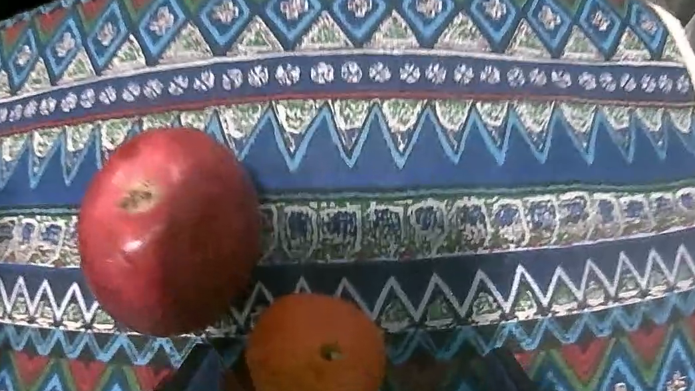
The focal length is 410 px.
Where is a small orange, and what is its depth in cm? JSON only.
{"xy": [313, 352], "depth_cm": 11.4}
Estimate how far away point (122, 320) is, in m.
0.123
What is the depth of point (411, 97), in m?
0.185
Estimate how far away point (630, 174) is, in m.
0.170
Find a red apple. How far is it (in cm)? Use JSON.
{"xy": [169, 217], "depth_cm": 11.3}
